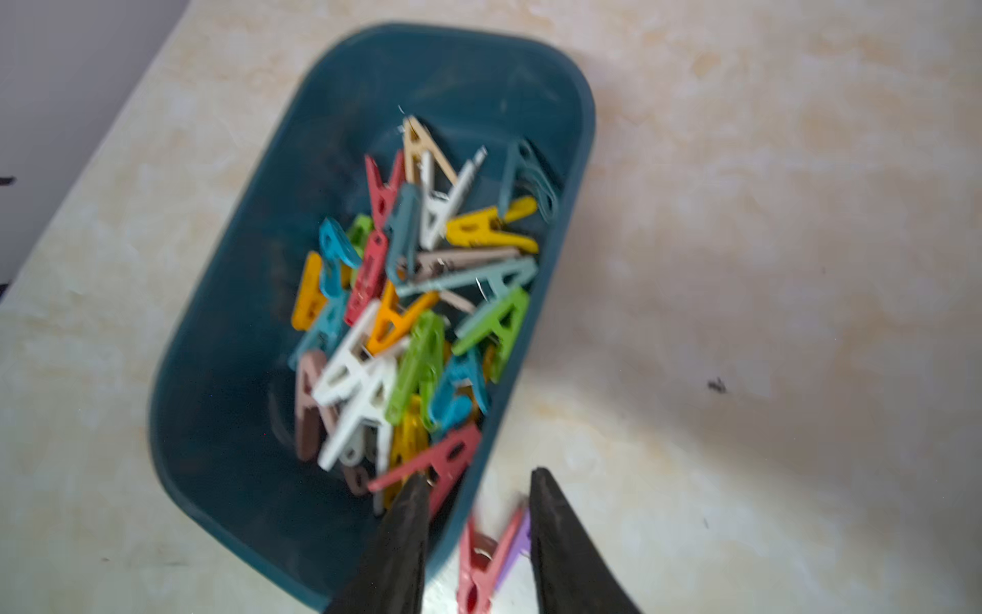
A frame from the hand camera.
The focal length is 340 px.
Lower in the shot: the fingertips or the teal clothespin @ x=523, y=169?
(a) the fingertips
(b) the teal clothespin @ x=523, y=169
(a)
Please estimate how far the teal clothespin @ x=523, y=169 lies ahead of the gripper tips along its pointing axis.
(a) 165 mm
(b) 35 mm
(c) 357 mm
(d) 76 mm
(a)
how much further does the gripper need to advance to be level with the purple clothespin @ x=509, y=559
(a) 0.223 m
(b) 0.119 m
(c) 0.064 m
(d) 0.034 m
(d)
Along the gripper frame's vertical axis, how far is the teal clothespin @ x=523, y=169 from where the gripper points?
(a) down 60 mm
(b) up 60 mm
(b)
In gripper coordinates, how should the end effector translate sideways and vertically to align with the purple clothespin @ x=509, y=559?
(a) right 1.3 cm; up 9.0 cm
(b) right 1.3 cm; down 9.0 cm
(b)
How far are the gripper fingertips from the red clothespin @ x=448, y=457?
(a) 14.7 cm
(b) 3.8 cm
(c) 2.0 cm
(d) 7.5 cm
(d)
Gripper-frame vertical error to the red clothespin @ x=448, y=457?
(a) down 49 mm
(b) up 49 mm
(a)
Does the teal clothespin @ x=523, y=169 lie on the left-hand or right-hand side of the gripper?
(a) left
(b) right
(b)
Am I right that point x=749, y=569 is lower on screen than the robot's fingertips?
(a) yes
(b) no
(a)
